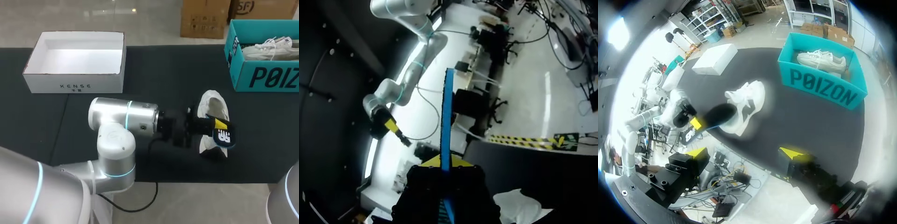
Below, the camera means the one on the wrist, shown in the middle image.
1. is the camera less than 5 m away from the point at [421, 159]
yep
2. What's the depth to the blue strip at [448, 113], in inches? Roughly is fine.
3 in
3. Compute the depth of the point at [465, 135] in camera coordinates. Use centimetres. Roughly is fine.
299 cm
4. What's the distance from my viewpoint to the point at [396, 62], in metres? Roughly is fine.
2.84 m
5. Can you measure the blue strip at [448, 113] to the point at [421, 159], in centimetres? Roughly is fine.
269 cm
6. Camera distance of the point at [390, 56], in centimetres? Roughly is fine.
285 cm
